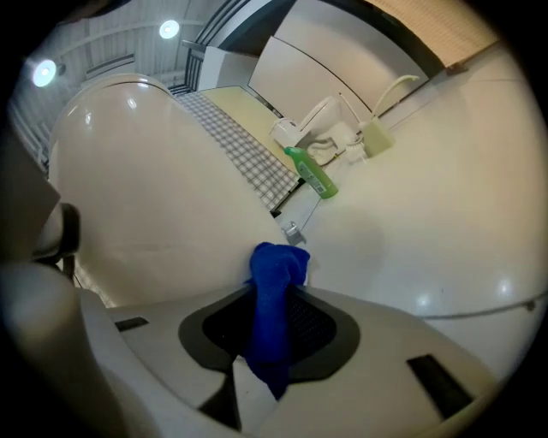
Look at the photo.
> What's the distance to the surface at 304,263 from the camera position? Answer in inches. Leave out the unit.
4.5
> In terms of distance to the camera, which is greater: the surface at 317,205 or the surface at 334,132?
surface at 334,132
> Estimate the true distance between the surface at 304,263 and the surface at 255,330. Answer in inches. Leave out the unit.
2.8
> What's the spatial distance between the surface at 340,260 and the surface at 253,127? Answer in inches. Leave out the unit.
57.1
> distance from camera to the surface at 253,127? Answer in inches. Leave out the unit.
45.7
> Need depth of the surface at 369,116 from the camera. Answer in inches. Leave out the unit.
36.6
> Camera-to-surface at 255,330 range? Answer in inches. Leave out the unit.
3.2
